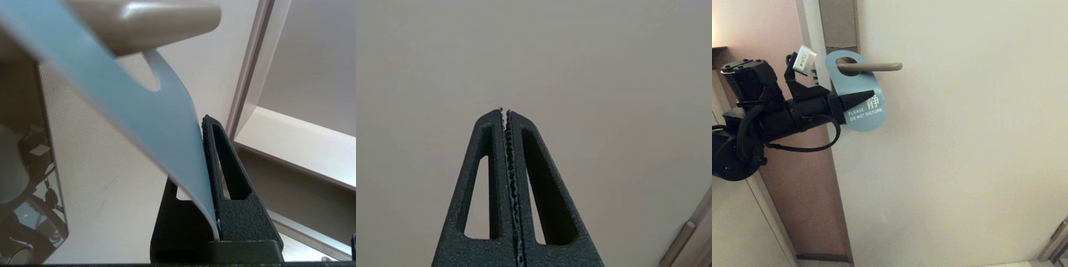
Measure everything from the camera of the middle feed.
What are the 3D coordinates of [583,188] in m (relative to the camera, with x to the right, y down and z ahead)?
(0.074, 0.087, 0.617)

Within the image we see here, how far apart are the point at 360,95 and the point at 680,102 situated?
420 millimetres

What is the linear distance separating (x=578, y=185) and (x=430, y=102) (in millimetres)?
266

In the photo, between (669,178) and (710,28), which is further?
(669,178)

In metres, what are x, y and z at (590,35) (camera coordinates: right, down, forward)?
(0.062, -0.115, 0.468)

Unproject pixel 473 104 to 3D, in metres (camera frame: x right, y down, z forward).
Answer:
(-0.082, -0.038, 0.502)

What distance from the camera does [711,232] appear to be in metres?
0.68

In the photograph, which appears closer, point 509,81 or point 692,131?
point 509,81

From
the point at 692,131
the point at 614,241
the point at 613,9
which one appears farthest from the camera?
the point at 614,241

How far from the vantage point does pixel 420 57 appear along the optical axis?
45.2 cm

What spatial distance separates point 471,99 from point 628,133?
225 mm

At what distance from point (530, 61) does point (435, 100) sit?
132 millimetres

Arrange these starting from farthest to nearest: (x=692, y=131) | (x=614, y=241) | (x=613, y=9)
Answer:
(x=614, y=241)
(x=692, y=131)
(x=613, y=9)

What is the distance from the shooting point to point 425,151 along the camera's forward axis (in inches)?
21.11

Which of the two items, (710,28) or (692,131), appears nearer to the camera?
(710,28)

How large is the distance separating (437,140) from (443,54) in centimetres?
13.3

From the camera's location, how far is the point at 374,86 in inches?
18.34

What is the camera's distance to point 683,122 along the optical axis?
0.56 metres

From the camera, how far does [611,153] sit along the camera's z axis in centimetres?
57.9

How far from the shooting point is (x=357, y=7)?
0.41m

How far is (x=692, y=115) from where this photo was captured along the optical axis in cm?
55.5

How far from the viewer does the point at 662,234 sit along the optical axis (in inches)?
27.75

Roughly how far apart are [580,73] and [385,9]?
24.7cm
